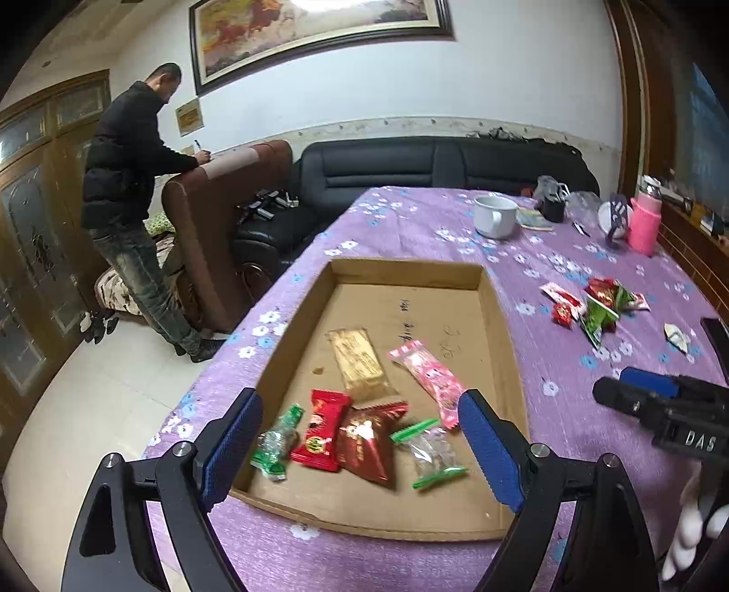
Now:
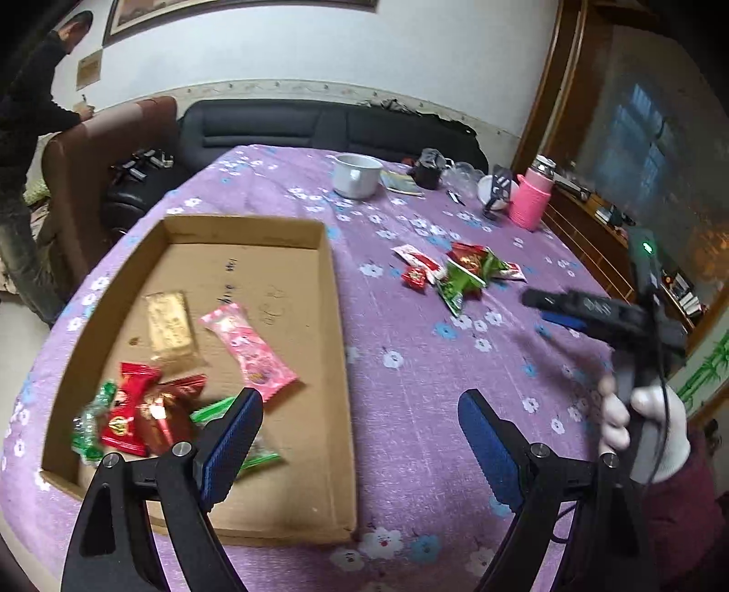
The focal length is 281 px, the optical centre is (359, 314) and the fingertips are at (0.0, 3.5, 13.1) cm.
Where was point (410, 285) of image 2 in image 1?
[558, 321]
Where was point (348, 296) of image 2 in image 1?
[511, 333]
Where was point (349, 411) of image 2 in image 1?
[529, 429]
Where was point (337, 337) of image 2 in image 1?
[514, 370]
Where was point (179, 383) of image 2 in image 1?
[380, 408]
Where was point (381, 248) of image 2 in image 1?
[530, 287]
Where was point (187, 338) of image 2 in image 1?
[378, 370]
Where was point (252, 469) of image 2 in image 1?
[438, 481]
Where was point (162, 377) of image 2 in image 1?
[355, 404]
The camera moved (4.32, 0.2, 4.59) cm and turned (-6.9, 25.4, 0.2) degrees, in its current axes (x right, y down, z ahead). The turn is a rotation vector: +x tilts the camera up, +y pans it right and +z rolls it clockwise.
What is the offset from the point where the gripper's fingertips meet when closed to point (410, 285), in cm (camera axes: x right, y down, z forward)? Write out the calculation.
Same point in image 1: (558, 321)
Lens distortion: too large to triangulate
Depth by eye ≈ 31.7 cm
Right of the camera = (x - centre x) × depth / focal length = (410 - 359) × 31.7 / 281 = 5.8 cm
Down from the camera = (y - centre y) × depth / focal length = (285 - 314) × 31.7 / 281 = -3.3 cm
From the fingertips = (right, down, depth) - fingertips = (5.8, -3.3, 31.7) - (0.0, 3.5, 13.1) = (5.8, -6.8, 18.6) cm
Is that point where the fingertips would close? no
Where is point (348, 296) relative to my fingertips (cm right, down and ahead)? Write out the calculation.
Same point in image 1: (511, 333)
Lens distortion: too large to triangulate
Depth by eye ≈ 28.3 cm
Right of the camera = (x - centre x) × depth / focal length = (348 - 359) × 28.3 / 281 = -1.1 cm
Down from the camera = (y - centre y) × depth / focal length = (296 - 314) × 28.3 / 281 = -1.8 cm
From the fingertips = (right, down, depth) - fingertips = (-1.1, -1.8, 28.3) - (0.0, 3.5, 13.1) = (-1.1, -5.3, 15.2) cm
Is that point where the fingertips would close? no
